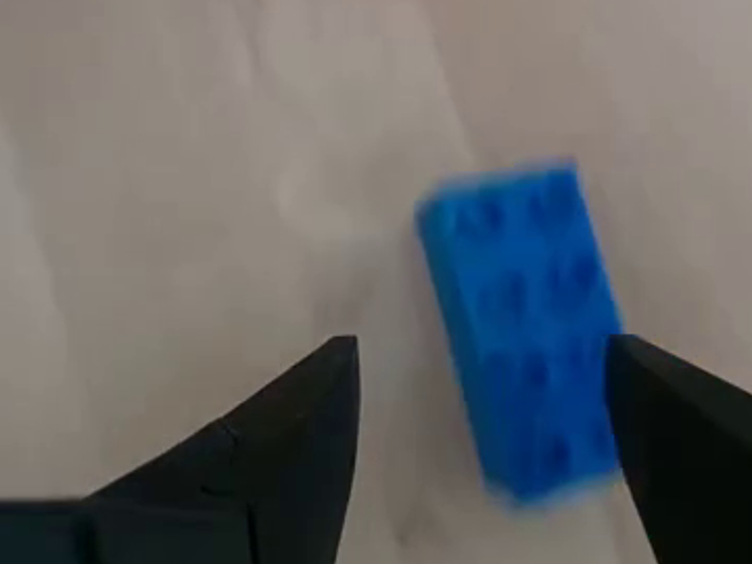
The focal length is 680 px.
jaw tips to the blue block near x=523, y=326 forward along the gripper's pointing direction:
2.1 centimetres
